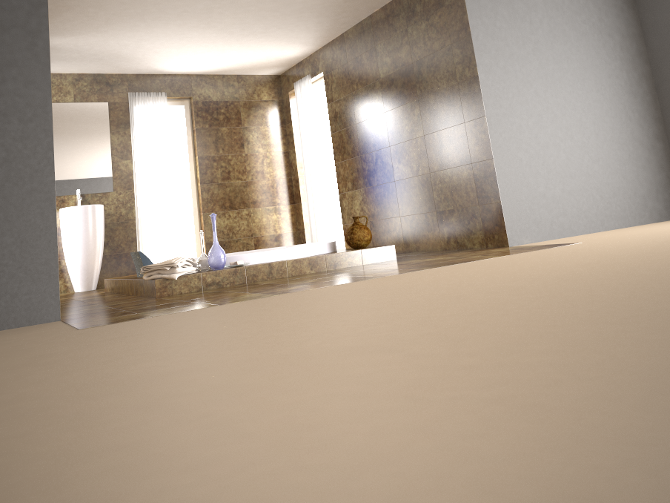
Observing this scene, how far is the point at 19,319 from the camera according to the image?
3574 millimetres

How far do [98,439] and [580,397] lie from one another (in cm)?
78

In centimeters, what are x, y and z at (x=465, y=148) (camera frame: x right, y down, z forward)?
(114, -88, 552)

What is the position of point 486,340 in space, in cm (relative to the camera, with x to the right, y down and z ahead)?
(35, 20, 157)

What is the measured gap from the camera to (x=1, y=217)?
139 inches

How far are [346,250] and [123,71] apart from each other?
12.7ft

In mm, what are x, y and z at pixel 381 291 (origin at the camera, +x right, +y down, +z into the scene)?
(211, 172, 3045)

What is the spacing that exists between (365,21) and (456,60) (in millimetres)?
1579

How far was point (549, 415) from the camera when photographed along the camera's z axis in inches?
38.6

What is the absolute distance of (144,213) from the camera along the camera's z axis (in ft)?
25.0

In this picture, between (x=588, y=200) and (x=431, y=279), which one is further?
(x=588, y=200)

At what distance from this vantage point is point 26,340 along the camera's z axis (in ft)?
9.39

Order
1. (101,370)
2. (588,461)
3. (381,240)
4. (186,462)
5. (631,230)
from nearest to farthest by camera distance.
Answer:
1. (588,461)
2. (186,462)
3. (101,370)
4. (631,230)
5. (381,240)

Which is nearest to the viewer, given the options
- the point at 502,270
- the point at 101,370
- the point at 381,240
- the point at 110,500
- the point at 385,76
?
the point at 110,500

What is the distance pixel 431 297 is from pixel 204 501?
1791 millimetres

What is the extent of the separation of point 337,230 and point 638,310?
6819 mm

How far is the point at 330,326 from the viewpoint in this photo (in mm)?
2138

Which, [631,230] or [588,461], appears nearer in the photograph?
[588,461]

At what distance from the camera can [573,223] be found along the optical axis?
5643 mm

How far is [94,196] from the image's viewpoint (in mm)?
7383

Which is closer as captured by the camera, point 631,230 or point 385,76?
point 631,230

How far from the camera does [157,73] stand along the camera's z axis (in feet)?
25.4

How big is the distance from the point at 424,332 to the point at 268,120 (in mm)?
7026
